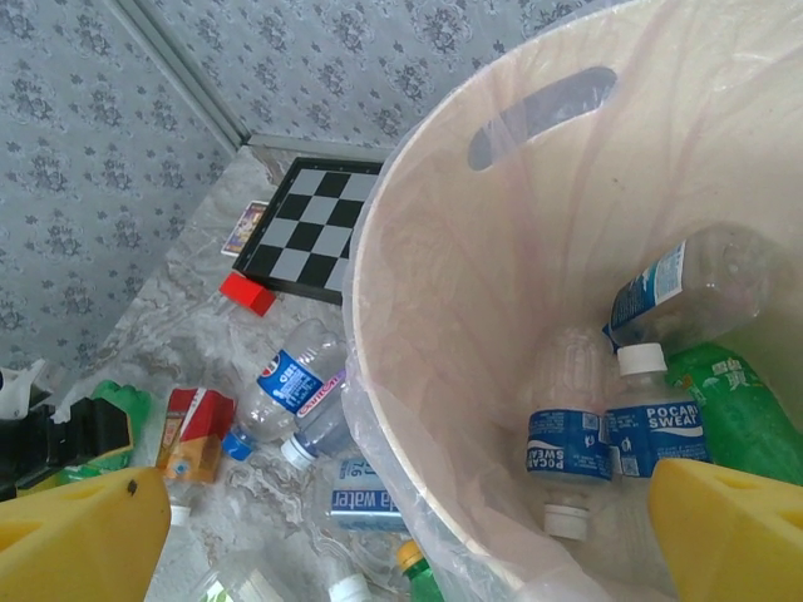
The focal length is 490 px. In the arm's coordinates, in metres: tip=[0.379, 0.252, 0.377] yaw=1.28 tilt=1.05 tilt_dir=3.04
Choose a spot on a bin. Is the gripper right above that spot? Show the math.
Bin: at (378, 378)
Where the gripper would land: (470, 529)
Gap right in the picture ≈ -0.029 m
Gap up in the picture ≈ 0.051 m
Picture right, in the arm's axes = (cos(yaw), sin(yaw)) = (cos(1.28), sin(1.28)) = (0.287, 0.958)
Picture up, in the arm's axes = (-sin(yaw), cos(yaw)) = (-0.958, 0.287)
Move = gap right × picture right + gap up × picture up = -0.029 × (0.287, 0.958) + 0.051 × (-0.958, 0.287) = (-0.057, -0.013) m
Goal = tip + move = (0.379, 0.252) + (-0.057, -0.013) = (0.322, 0.239) m
Length of the move = √((-0.057)² + (-0.013)²) = 0.058 m
Lined up (within 0.02 m)? 0.058 ≥ 0.02, so no
